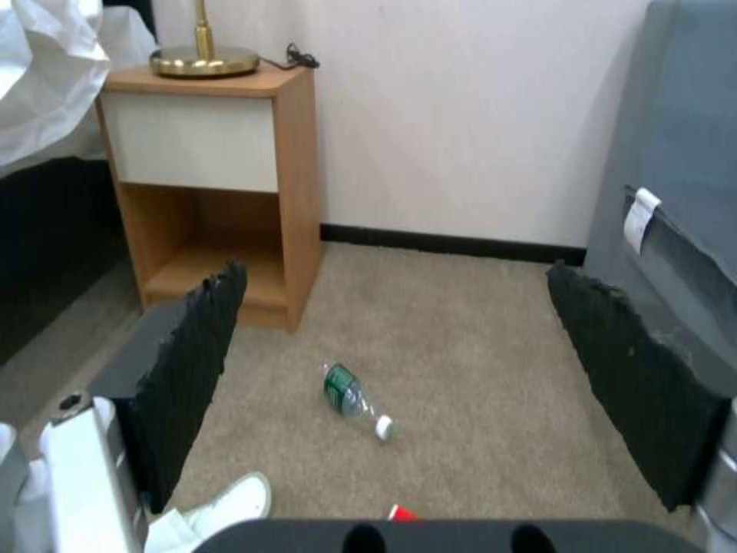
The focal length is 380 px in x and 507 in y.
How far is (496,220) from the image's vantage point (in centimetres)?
114.2

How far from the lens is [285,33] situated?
101.7 cm

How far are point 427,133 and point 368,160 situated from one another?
18.1cm

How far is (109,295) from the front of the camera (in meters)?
1.007

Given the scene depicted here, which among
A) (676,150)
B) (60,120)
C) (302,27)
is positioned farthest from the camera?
(302,27)

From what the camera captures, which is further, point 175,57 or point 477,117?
point 477,117

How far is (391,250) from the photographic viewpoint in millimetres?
1210

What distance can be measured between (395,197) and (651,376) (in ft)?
3.572

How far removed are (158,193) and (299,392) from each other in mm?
539

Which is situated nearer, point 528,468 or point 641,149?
point 528,468

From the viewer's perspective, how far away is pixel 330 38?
100.6 cm

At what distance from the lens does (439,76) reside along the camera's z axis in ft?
3.303

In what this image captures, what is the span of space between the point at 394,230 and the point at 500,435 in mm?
609

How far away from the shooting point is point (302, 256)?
0.937 metres

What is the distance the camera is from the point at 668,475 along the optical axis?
0.259 ft

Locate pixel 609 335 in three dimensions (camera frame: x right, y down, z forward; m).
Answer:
(0.061, 0.012, 0.095)

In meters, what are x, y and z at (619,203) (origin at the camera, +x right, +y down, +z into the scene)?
(0.621, -0.133, 0.930)

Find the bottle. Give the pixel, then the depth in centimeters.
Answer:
(354, 390), 72.9 centimeters
